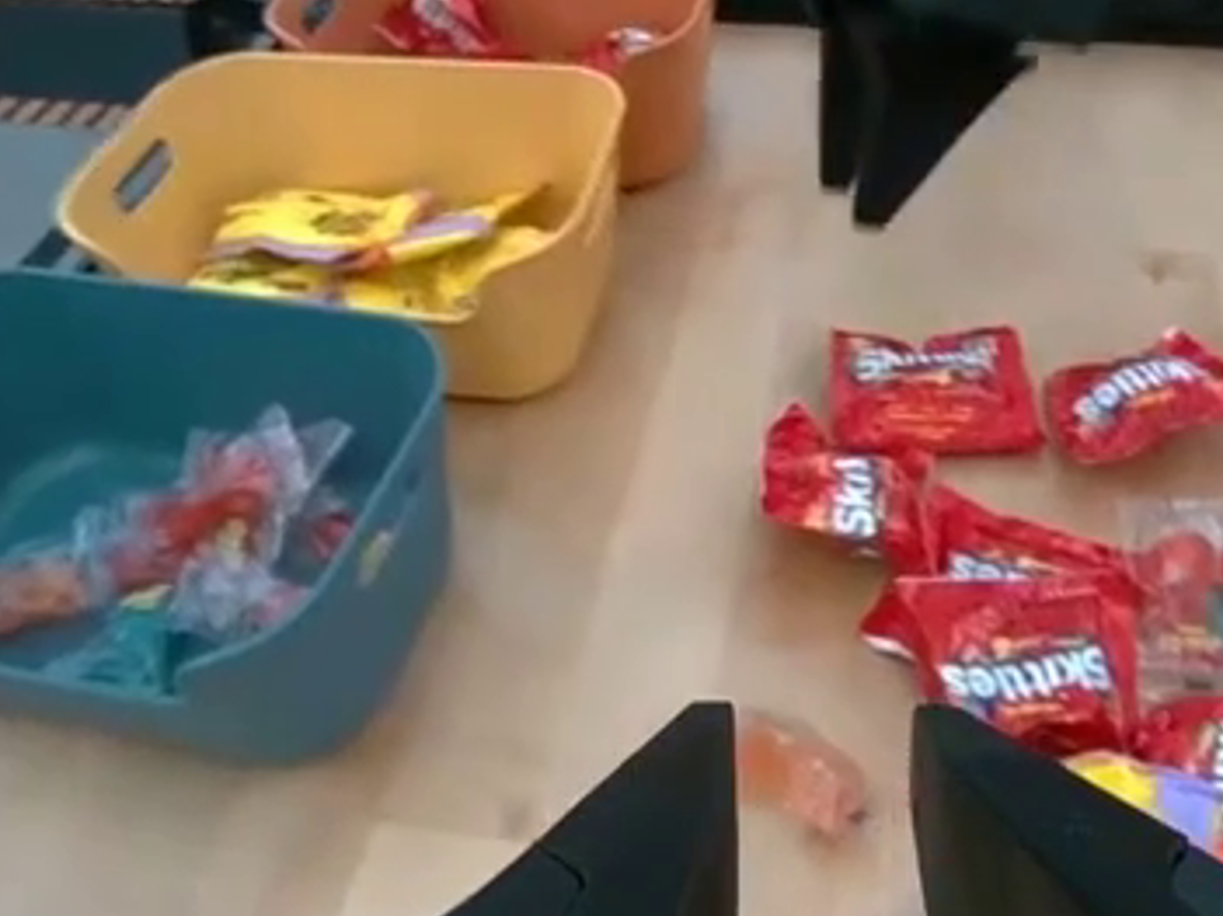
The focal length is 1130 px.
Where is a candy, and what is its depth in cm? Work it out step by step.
Location: (935, 398)
Edges: (831, 390), (1033, 390)
Span in pixels = 1033 - 831 = 202 px
Actual span ≈ 8.0 cm
Depth = focal length · actual span / span in pixels = 1130 · 8.0 / 202 = 44.8 cm
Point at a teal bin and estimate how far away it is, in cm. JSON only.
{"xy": [22, 398], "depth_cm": 41.9}
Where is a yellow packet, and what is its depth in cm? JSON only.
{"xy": [318, 228], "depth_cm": 48.3}
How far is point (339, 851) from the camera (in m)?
0.338
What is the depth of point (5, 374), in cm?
41.1
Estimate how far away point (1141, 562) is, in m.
0.382
